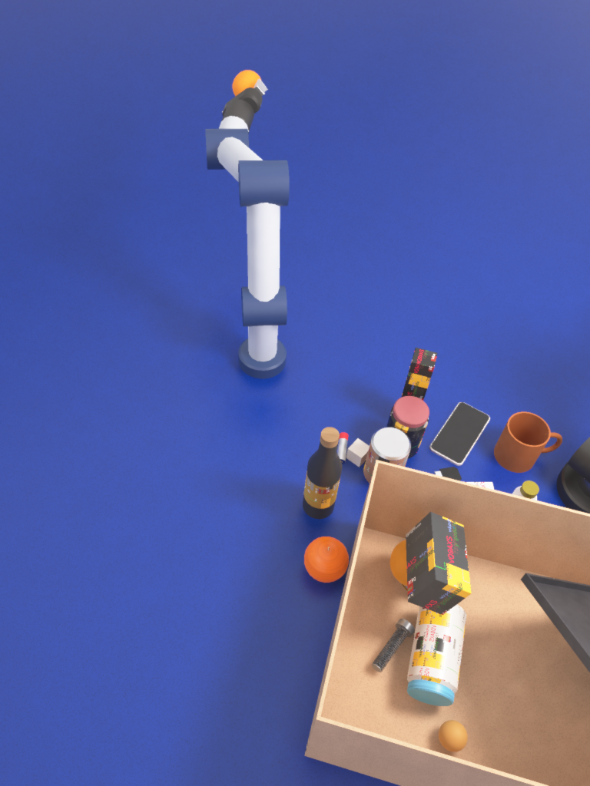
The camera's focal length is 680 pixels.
The jar located at column 436, row 656 has a depth from the camera of 3.4 feet.
The bottle located at column 323, row 477 is at a depth of 3.8 feet.
From the lens, the ball located at column 452, row 735 is about 3.3 feet away.
The scene depth at the mug located at column 528, row 434 is 4.5 feet.
Of the spot at column 366, row 694 and the spot at column 454, row 455, the one sitting further away is the spot at column 454, row 455.
Measured in 3D, the distance from the spot at column 350, row 50 to the ball located at column 452, row 735 is 7.4 feet.
The camera's distance to the spot at column 449, row 390 comes out to 4.8 feet.
